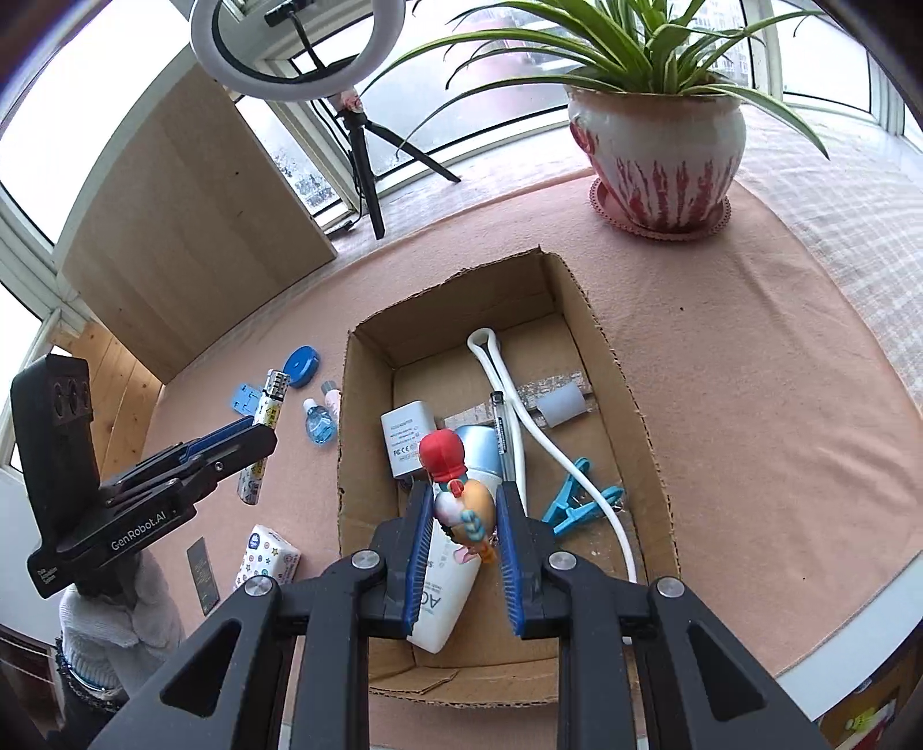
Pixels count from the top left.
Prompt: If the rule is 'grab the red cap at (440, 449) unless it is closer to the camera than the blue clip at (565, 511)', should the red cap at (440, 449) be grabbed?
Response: No

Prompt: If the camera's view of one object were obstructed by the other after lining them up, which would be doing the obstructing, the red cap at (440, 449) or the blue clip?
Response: The red cap

